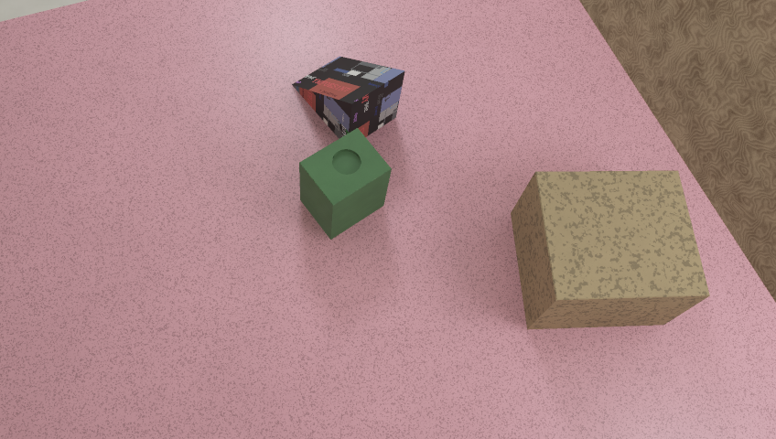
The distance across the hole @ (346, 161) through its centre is 2.5 cm.
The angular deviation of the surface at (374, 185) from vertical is 1 degree.
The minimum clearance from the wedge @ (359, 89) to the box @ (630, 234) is 15.0 cm.
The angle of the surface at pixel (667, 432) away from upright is 90 degrees.
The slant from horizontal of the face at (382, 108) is 90 degrees.
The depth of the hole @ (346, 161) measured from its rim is 0.4 cm.
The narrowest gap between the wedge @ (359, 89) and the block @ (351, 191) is 2.2 cm.
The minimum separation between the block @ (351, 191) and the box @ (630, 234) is 12.2 cm.
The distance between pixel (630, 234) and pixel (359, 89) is 27.0 cm.
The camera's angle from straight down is 25 degrees.
